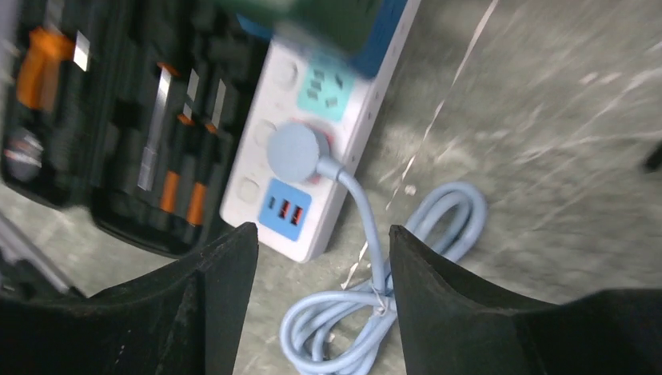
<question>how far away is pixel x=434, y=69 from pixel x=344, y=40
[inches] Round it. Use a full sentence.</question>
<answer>The distance of pixel x=344, y=40 from pixel x=434, y=69 is about 4 in.</answer>
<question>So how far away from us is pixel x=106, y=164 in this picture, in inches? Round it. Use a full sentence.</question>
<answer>The z-distance from the camera to pixel x=106, y=164 is 12 in.</answer>
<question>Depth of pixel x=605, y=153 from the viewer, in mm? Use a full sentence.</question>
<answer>The z-distance from the camera to pixel x=605, y=153 is 195 mm.</answer>
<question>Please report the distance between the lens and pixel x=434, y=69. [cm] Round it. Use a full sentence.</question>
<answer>The range from the camera to pixel x=434, y=69 is 23 cm.</answer>
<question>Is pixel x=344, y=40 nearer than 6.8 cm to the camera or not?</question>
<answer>no</answer>
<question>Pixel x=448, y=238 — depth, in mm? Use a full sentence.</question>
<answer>The range from the camera to pixel x=448, y=238 is 225 mm.</answer>
